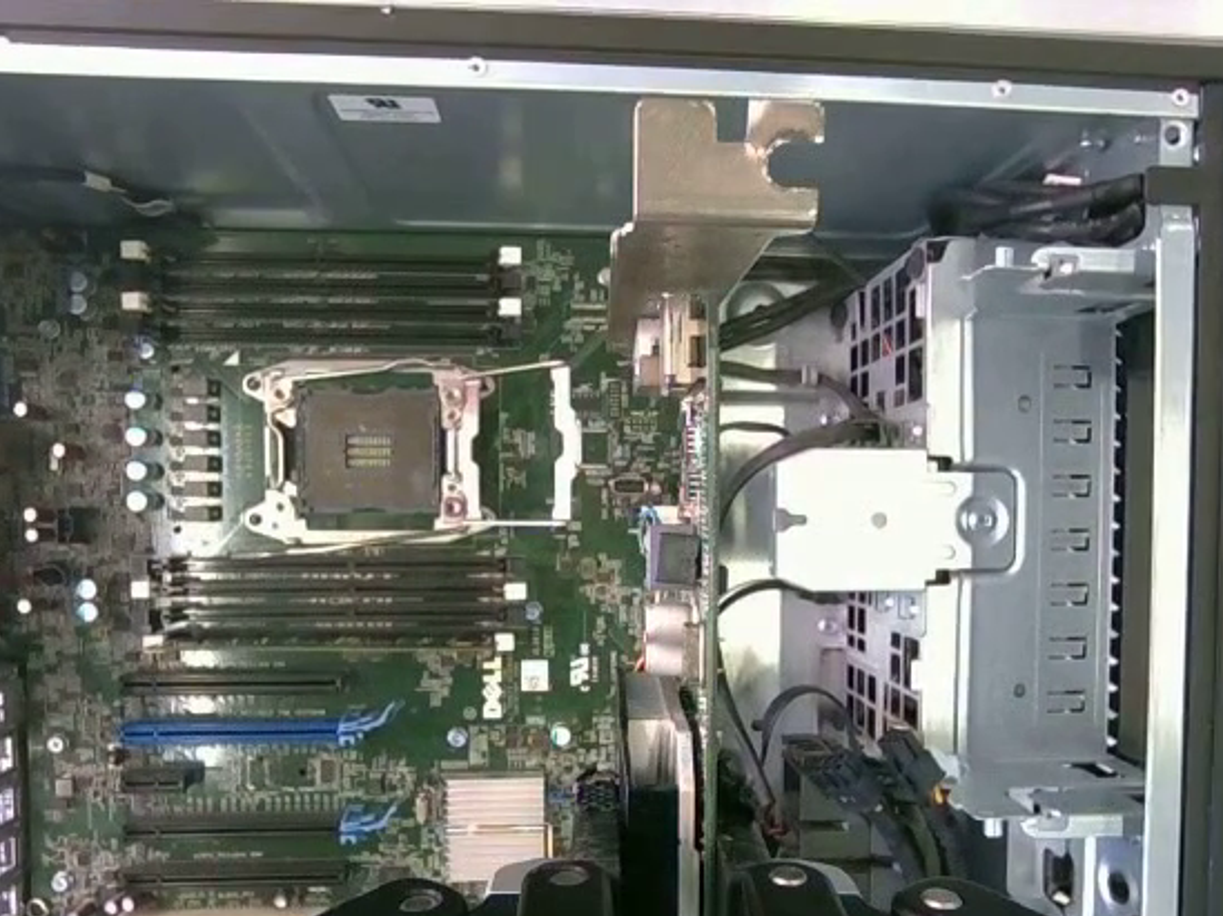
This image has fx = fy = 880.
**Ignore everything else; how wide is the silver bracket near column 867, row 518? No need to be exact. Use a full sentence.**
The physical width of the silver bracket near column 867, row 518 comes out to 0.05 m.

**how long the silver bracket near column 867, row 518 is? No need to be exact. Use a full sentence.**
Physically, the silver bracket near column 867, row 518 is about 0.08 m in length.

**For this image, determine the depth of the silver bracket near column 867, row 518. No need to be exact. Use a full sentence.**
Looking through the camera, the silver bracket near column 867, row 518 is about 0.30 m away.

